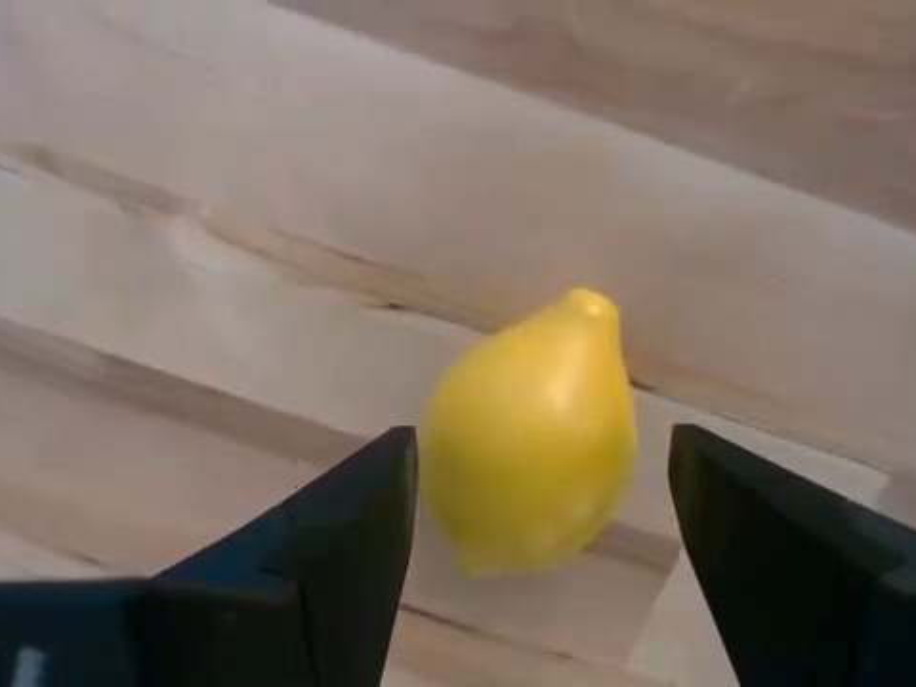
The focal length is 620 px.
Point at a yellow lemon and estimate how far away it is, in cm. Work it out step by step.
Location: (527, 458)
Edge pixels: (506, 326), (550, 564)
Size in the image = sqrt((550 - 506)**2 + (564 - 326)**2) = 242 px
Physical size ~ 5.0 cm
Distance from the camera = focal length * physical size / size in the image = 620 * 5.0 / 242 = 12.8 cm
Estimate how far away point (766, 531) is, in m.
0.07
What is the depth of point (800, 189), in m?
0.13
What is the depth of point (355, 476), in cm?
8.2
